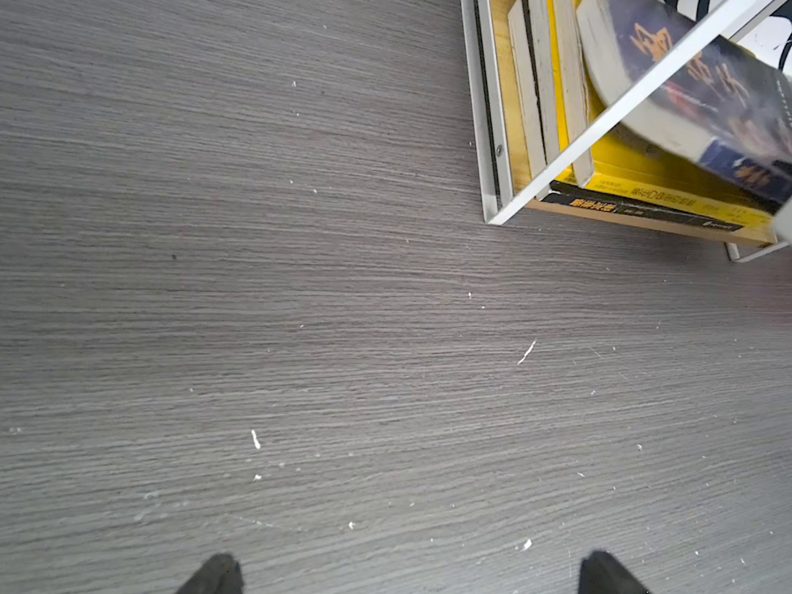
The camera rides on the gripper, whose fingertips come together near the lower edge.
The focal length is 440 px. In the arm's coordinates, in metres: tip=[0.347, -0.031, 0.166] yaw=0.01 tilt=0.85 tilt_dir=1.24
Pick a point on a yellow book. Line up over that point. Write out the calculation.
Yellow book: at (635, 170)
Going straight down, the gripper lands at: (297, 528)
Offset right in the image ≈ 0.199 m
Offset up in the image ≈ 0.207 m
Image right, in the arm's axes = (cos(yaw), sin(yaw)) = (cos(0.01), sin(0.01)) = (1.000, 0.010)
Image up, in the arm's axes = (-sin(yaw), cos(yaw)) = (-0.010, 1.000)
Move = offset right × image right + offset up × image up = 0.199 × (1.000, 0.010) + 0.207 × (-0.010, 1.000) = (0.197, 0.209) m
Goal = tip + move = (0.347, -0.031) + (0.197, 0.209) = (0.544, 0.178) m
Distance to move = √(0.197² + 0.209²) = 0.287 m
Lined up to begin with (within 0.02 m)? 0.287 ≥ 0.02, so no
